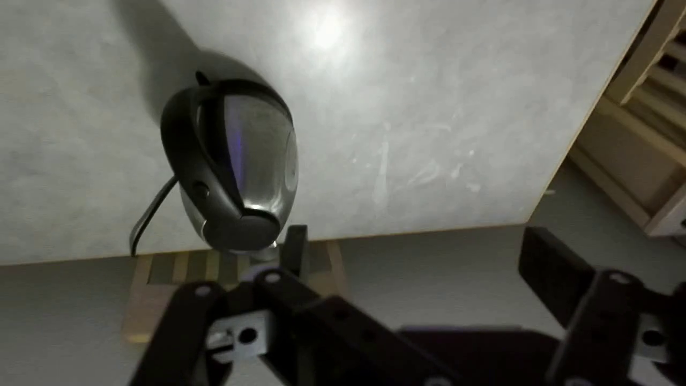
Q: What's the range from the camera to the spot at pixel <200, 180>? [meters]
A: 0.376 meters from the camera.
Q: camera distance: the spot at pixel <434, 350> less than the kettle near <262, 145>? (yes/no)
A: yes
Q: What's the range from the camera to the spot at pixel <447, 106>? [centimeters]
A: The camera is 63.9 centimeters from the spot at pixel <447, 106>.
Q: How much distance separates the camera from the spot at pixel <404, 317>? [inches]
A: I'd estimate 29.6 inches.
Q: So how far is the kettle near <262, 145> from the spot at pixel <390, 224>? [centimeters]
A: Straight line: 43.7 centimeters.
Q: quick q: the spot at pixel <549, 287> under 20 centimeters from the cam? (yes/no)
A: yes
